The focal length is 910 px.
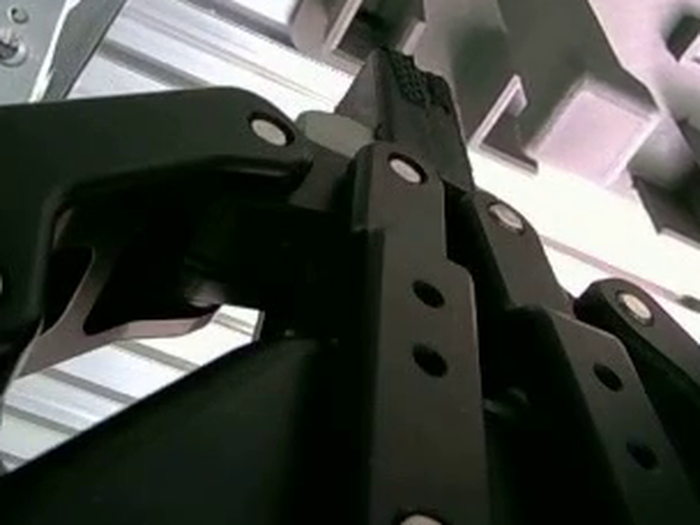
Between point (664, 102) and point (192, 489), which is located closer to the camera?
point (192, 489)

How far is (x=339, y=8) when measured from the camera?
0.336 metres

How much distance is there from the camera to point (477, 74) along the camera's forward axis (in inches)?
14.87

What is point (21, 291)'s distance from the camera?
0.076m

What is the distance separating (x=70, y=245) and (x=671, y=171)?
0.368 metres

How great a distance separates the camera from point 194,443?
0.075 m

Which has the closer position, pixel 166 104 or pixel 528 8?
pixel 166 104

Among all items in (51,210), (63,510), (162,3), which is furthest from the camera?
(162,3)

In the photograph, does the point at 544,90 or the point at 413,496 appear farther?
the point at 544,90

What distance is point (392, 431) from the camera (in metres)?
0.075

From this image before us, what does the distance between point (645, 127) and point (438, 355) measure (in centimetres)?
17.5

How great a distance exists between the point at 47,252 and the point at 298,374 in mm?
26

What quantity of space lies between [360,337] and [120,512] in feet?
0.093

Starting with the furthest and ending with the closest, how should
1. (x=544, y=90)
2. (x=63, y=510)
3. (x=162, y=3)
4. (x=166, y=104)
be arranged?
(x=162, y=3) → (x=544, y=90) → (x=166, y=104) → (x=63, y=510)

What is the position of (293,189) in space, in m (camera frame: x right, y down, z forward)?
(-0.007, -0.009, 0.116)

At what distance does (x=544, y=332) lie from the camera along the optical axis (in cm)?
10.2

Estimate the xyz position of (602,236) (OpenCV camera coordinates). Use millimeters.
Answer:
(122, -13, 445)

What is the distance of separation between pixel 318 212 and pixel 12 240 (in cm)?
4.3

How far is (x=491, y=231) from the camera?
4.89 inches

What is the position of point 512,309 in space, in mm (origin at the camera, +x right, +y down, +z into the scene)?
(19, 5, 110)

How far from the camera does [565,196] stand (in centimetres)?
43.2

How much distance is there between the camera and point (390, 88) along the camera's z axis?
0.505 ft

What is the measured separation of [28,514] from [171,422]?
0.050 ft
